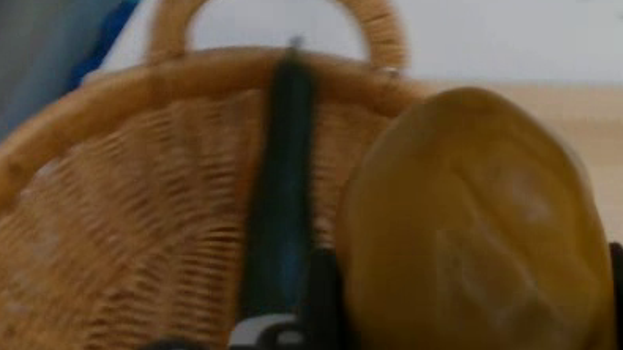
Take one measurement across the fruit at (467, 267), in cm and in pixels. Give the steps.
Physical size ≈ 4.3 cm
Edges: (344, 275), (610, 259)
Size in pixels = √((610 − 344)² + (275 − 259)²) = 266 px
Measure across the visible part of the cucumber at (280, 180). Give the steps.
Physical size ≈ 2.2 cm
Edges: (257, 178), (312, 183)
Size in pixels = √((312 − 257)² + (183 − 178)²) = 55 px
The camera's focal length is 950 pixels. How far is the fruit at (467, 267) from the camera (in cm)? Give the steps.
Distance from the camera = focal length × physical size / size in pixels = 950 × 4.3 / 266 = 15.4 cm
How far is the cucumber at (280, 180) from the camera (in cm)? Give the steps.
Distance from the camera = focal length × physical size / size in pixels = 950 × 2.2 / 55 = 38.0 cm
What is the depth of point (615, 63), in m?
0.508
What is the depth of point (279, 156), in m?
0.371
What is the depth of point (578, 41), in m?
0.516
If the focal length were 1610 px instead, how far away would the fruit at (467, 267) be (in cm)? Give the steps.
Distance from the camera = focal length × physical size / size in pixels = 1610 × 4.3 / 266 = 26.0 cm
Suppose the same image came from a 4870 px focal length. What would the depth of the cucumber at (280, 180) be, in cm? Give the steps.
Distance from the camera = focal length × physical size / size in pixels = 4870 × 2.2 / 55 = 194.8 cm
